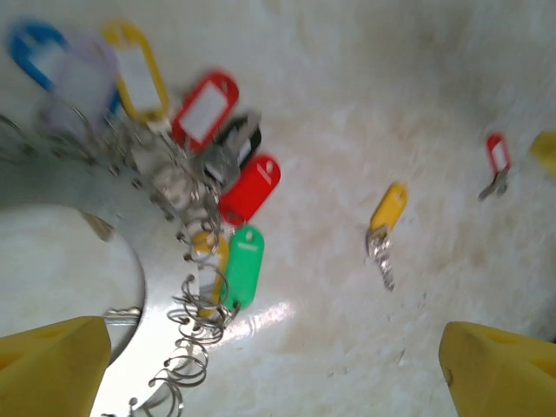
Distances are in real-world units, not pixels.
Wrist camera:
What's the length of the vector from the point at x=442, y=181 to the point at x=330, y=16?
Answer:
169mm.
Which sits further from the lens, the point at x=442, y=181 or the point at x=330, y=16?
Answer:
The point at x=442, y=181.
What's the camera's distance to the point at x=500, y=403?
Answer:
72mm.
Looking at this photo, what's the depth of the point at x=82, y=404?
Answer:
84mm.
